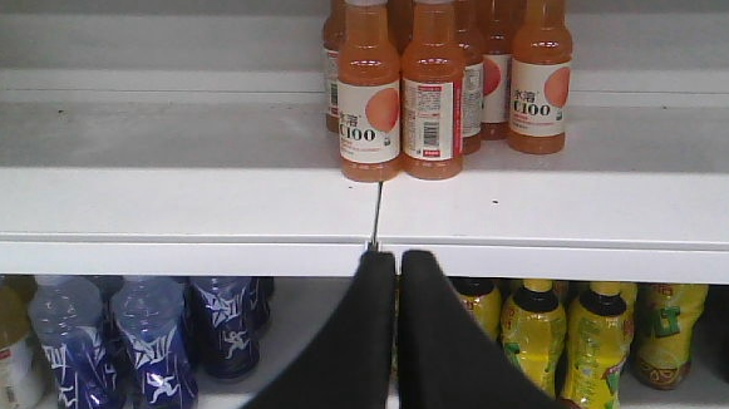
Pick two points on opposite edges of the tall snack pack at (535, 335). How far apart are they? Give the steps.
True span ≈ 6.5 cm
Edge pixels: (502, 331), (564, 340)
Span in pixels = √((564 - 502)² + (340 - 331)²) = 63 px
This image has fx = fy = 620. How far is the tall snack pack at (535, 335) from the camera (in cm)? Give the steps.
Depth = focal length · true span / span in pixels = 620 · 6.5 / 63 = 64.0 cm
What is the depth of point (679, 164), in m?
0.671
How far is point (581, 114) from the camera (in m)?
0.811
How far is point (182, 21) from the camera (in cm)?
81.9
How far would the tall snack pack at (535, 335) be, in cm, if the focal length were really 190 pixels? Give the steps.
Depth = focal length · true span / span in pixels = 190 · 6.5 / 63 = 19.6 cm
